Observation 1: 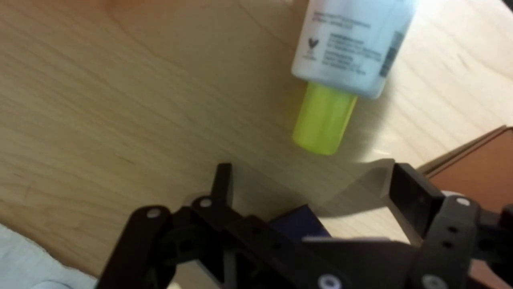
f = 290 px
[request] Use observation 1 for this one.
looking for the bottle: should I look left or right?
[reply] Right
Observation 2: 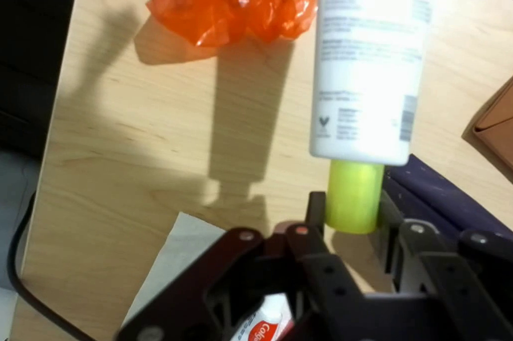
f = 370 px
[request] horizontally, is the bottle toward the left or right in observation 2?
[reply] Right
